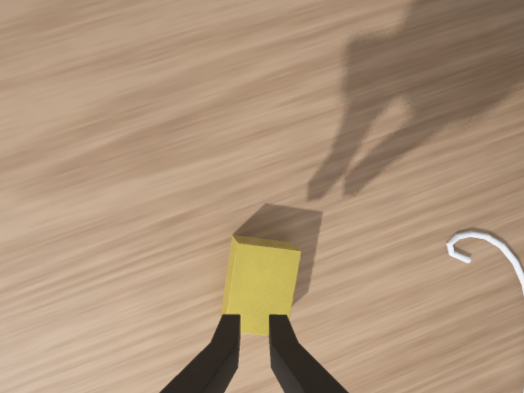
**Question:** Which is the closer one to the gripper tips, point x=25, y=36 or the block at x=260, y=281?
A. the block at x=260, y=281 B. point x=25, y=36
**Answer:** A.

**Question:** Which way is point x=262, y=278 from the hand, and how far along each of the hand's axes?
**Answer:** 3 mm right; 3 mm up; 41 mm forward.

**Question:** which way to nudge the arm for point x=502, y=264, left or right
A. left B. right
**Answer:** B.

**Question:** how much further forward from the gripper tips to point x=502, y=264
A. 181 mm B. 127 mm C. 89 mm
**Answer:** C.

